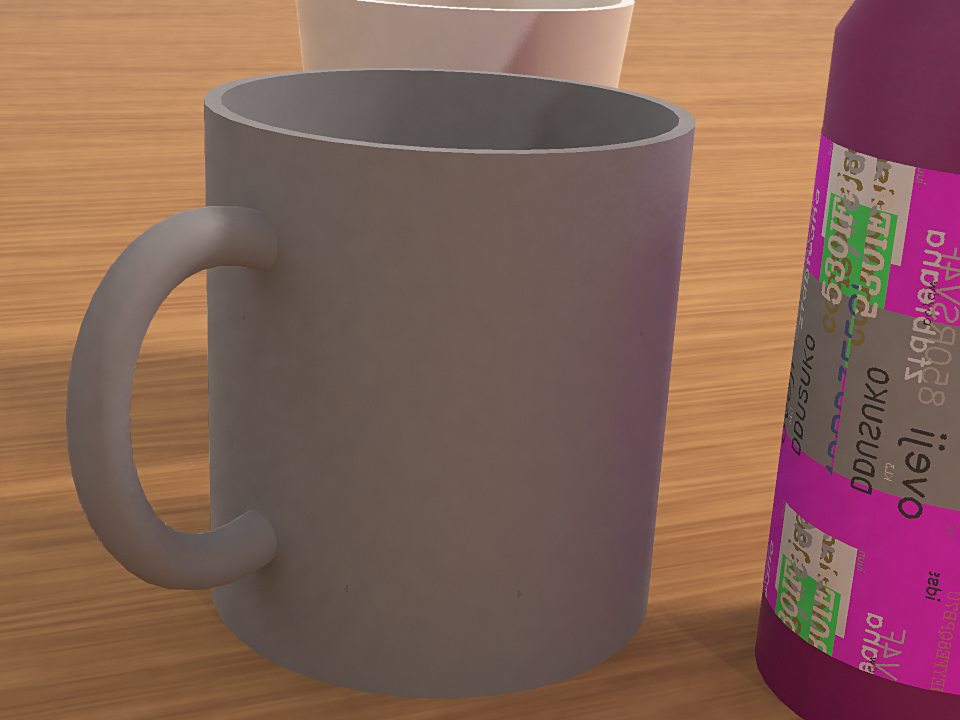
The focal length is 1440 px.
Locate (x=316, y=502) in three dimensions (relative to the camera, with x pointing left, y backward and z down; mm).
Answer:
(28, -250, 25)

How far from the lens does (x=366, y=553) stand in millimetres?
249

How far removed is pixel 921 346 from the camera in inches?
8.85

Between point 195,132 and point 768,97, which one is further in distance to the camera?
point 768,97

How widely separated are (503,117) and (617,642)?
0.372ft

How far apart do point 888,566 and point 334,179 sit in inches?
4.36

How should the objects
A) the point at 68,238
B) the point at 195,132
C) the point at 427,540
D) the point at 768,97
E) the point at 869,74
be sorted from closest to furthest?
the point at 869,74, the point at 427,540, the point at 68,238, the point at 195,132, the point at 768,97

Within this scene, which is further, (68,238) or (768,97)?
(768,97)

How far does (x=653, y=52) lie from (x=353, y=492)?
0.953m

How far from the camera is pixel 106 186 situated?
61.8cm

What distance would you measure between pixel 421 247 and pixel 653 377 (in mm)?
56

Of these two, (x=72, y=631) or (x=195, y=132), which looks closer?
(x=72, y=631)

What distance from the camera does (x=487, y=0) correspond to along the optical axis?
0.400 m

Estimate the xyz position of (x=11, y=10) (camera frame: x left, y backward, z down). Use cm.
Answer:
(39.1, -119.9, -29.2)

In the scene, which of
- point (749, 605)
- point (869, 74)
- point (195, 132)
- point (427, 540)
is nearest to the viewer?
point (869, 74)

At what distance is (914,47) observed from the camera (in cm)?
21.6

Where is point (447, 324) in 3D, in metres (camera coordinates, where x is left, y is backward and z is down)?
(0.005, -0.234, -0.006)

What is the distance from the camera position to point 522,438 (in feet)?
0.798

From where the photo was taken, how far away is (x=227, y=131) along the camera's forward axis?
243 millimetres

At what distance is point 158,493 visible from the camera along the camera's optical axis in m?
0.332

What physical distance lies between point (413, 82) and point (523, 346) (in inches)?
3.63

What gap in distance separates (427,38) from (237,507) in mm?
122

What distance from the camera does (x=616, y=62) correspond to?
35.3 cm
